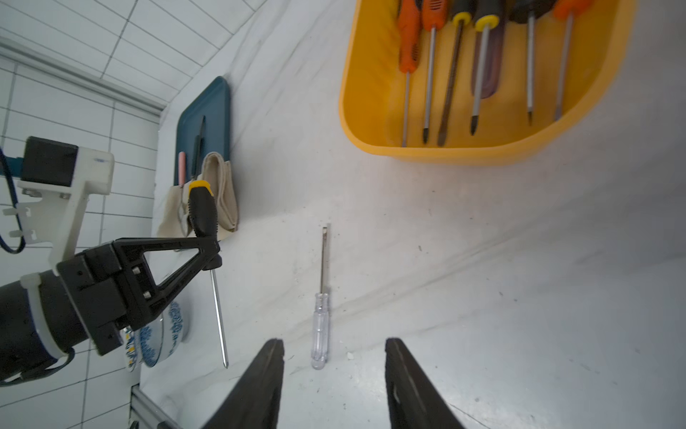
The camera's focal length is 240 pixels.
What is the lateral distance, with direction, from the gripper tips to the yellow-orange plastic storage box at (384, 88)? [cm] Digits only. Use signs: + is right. 5.0
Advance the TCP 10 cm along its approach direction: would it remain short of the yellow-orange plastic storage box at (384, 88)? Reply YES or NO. YES
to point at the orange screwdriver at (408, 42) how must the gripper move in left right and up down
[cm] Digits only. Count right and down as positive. [6.8, -12.3]
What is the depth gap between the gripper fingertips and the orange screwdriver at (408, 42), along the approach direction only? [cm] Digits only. 20.9
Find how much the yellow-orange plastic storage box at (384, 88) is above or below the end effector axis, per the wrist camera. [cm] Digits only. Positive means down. -8.6
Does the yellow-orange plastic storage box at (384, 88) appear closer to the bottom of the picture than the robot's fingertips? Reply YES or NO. NO
